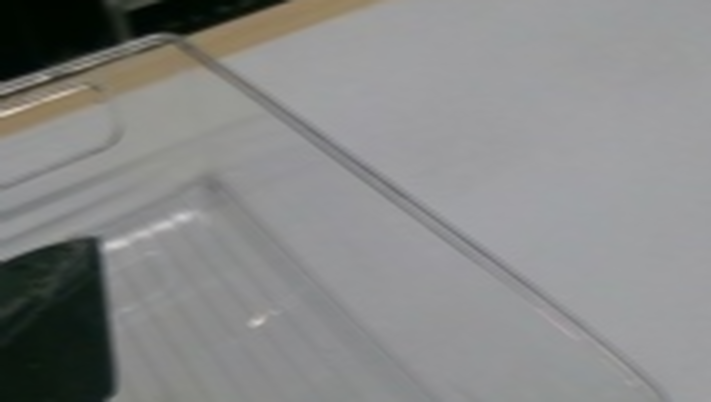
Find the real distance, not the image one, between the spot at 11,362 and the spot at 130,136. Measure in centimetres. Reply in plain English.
Approximately 30.1 centimeters.
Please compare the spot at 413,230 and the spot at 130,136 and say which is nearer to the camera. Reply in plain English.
The spot at 413,230, by the look of it.
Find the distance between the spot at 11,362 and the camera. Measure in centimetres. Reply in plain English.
About 6.6 centimeters from the camera.
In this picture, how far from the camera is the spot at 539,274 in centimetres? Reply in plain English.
It's about 27.4 centimeters away.
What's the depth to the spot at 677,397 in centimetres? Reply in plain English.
Its depth is about 22.2 centimeters.
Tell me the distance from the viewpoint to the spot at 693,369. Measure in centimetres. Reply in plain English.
Looks like 23.1 centimeters.
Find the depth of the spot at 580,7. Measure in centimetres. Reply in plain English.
Approximately 47.3 centimeters.
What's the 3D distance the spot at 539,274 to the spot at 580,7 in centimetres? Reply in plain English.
I get 27.2 centimeters.
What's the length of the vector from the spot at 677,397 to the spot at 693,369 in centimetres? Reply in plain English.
I'd say 1.5 centimeters.
